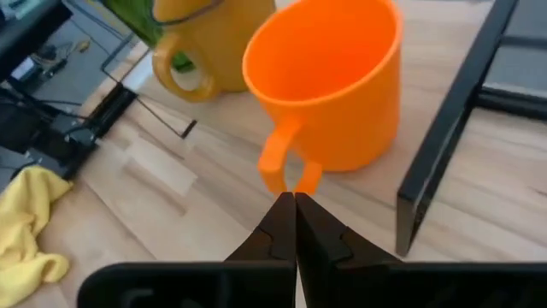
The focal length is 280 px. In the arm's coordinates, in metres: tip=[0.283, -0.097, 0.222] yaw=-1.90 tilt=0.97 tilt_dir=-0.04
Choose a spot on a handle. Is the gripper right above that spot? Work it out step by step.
Handle: at (272, 159)
Going straight down, the gripper lands at: (367, 283)
Error right in the picture ≈ -0.019 m
Error up in the picture ≈ 0.035 m
Picture right, in the arm's axes = (cos(yaw), sin(yaw)) = (cos(-1.90), sin(-1.90)) = (-0.323, -0.946)
Picture up, in the arm's axes = (-sin(yaw), cos(yaw)) = (0.946, -0.323)
Move = error right × picture right + error up × picture up = -0.019 × (-0.323, -0.946) + 0.035 × (0.946, -0.323) = (0.039, 0.007) m
New position = tip + move = (0.283, -0.097) + (0.039, 0.007) = (0.322, -0.090) m
Distance to move = √(0.039² + 0.007²) = 0.040 m
Lined up (within 0.02 m)? 0.040 ≥ 0.02, so no
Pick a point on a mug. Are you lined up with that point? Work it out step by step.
Mug: at (209, 26)
Going straight down, the gripper lands at: (367, 283)
Error right in the picture ≈ -0.069 m
Error up in the picture ≈ 0.165 m
Picture right, in the arm's axes = (cos(yaw), sin(yaw)) = (cos(-1.90), sin(-1.90)) = (-0.323, -0.946)
Picture up, in the arm's axes = (-sin(yaw), cos(yaw)) = (0.946, -0.323)
Move = error right × picture right + error up × picture up = -0.069 × (-0.323, -0.946) + 0.165 × (0.946, -0.323) = (0.178, 0.012) m
New position = tip + move = (0.283, -0.097) + (0.178, 0.012) = (0.461, -0.085) m
Distance to move = √(0.178² + 0.012²) = 0.178 m
Lined up (within 0.02 m)? 0.178 ≥ 0.02, so no
